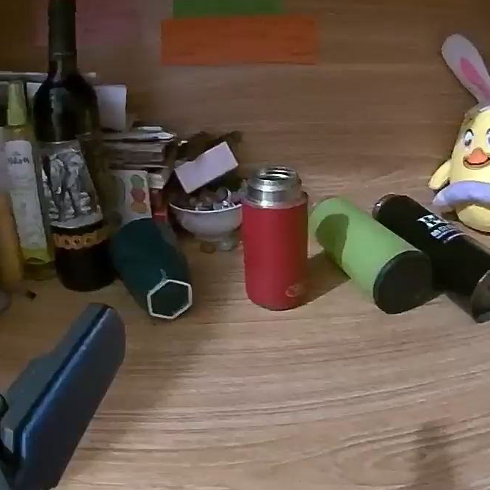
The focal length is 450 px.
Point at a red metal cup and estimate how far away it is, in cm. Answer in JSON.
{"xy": [275, 241], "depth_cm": 40.0}
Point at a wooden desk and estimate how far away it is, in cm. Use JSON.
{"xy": [284, 439], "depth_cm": 26.9}
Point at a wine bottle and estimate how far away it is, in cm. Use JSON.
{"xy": [71, 160], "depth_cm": 38.3}
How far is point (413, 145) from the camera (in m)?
0.665
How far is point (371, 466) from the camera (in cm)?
24.6
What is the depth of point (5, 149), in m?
0.391
